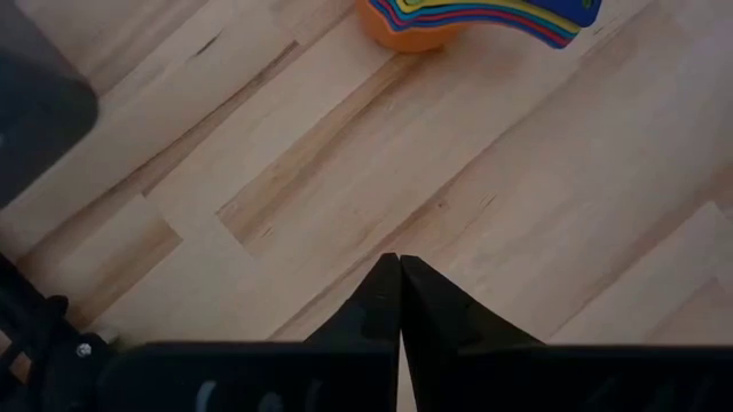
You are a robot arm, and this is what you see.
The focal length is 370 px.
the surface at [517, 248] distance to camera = 273 mm
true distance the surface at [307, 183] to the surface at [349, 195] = 31 mm
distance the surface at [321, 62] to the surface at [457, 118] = 105 mm
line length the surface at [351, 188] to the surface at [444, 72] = 107 mm
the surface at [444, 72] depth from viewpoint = 265 mm
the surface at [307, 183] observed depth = 264 mm
